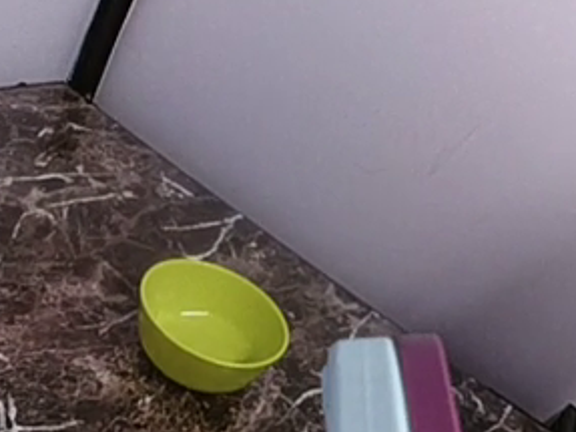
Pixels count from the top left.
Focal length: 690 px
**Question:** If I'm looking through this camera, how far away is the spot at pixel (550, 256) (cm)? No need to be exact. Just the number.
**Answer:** 67

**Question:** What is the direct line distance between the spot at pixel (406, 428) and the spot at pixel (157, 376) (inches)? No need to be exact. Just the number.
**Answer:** 16

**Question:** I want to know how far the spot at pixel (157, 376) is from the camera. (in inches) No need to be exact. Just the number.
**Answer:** 19

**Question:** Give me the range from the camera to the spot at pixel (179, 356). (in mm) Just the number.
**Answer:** 441

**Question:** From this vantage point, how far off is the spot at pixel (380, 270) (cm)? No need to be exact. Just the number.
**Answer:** 76

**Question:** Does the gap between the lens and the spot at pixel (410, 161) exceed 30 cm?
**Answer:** yes

